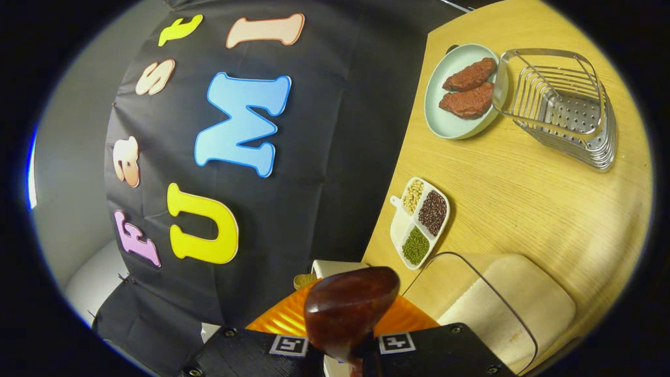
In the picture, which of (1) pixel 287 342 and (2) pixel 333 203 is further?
(2) pixel 333 203

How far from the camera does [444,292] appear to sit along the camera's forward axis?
0.766ft

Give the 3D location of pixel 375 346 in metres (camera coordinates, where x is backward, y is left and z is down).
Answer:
(-0.060, -0.015, 0.071)

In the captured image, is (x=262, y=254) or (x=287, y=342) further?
(x=262, y=254)

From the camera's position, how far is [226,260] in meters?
0.645

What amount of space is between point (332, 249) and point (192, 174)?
55.8 centimetres

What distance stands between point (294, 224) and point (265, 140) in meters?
0.305

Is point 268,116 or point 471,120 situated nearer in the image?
point 471,120

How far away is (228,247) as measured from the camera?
0.635 m

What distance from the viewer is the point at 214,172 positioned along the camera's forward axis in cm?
59.4

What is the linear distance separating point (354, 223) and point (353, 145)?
0.273m

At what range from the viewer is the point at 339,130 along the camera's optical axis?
0.576m

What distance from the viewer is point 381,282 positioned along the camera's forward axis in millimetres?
65

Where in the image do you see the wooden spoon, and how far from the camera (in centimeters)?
[350, 310], 5.6 centimeters

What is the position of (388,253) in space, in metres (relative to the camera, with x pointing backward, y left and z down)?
(-0.465, -0.127, 0.175)

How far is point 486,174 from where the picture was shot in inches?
9.02

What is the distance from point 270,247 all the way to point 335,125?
1.595 feet

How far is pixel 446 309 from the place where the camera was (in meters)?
0.212
